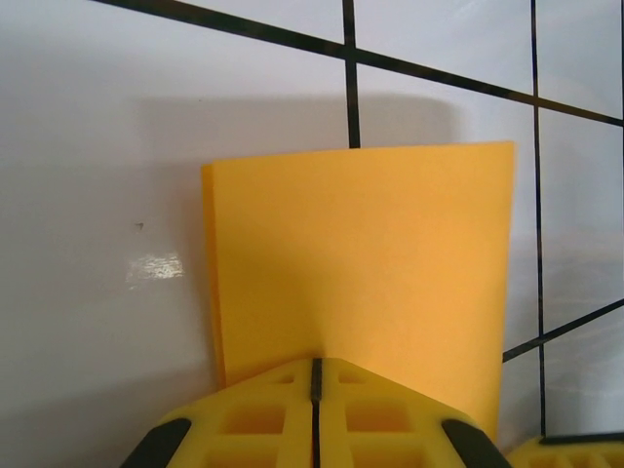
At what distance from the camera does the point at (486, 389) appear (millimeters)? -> Around 137 millimeters.
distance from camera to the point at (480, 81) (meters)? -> Around 0.135 meters.
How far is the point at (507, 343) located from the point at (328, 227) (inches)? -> Around 4.0 inches.
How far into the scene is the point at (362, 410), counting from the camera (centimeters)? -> Around 7.1 centimeters.
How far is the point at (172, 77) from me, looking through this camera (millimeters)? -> Around 76 millimeters.
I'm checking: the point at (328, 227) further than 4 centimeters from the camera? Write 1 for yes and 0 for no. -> 1
